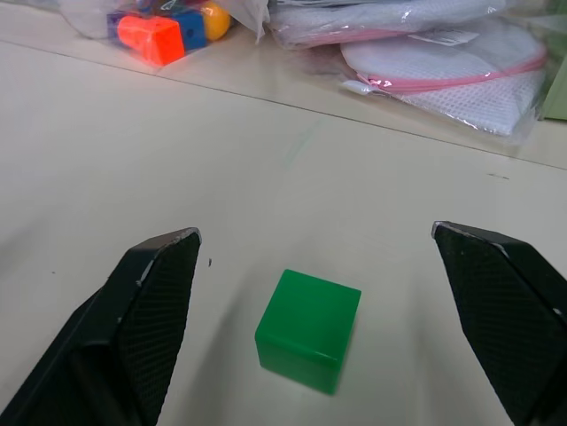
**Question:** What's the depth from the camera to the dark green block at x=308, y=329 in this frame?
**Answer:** 10.9 cm

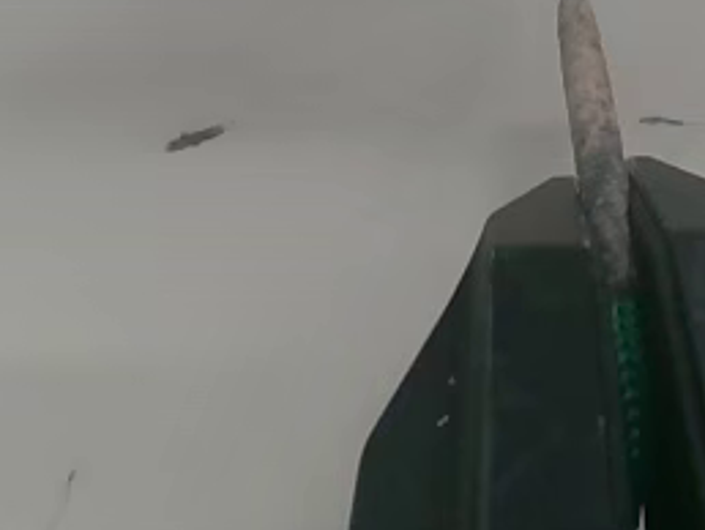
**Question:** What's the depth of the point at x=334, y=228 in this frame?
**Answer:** 13.4 cm

